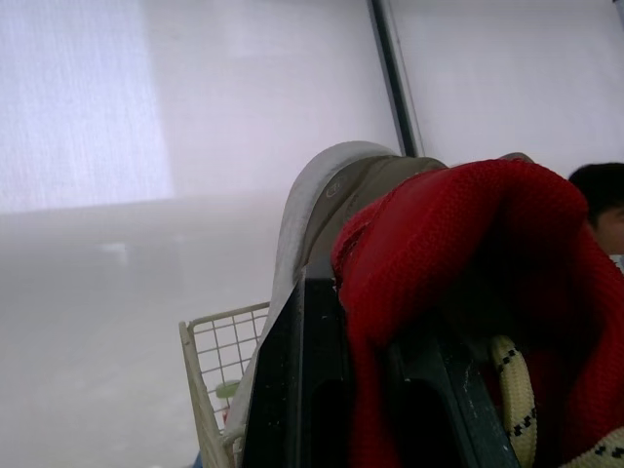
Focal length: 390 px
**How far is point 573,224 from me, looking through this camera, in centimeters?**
6.7cm

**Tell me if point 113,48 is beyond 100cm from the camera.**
nope

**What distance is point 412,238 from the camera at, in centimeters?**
6.2cm

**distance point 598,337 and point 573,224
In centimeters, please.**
2.1cm

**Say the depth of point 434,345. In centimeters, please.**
6.2cm

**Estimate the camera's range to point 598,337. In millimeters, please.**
67mm

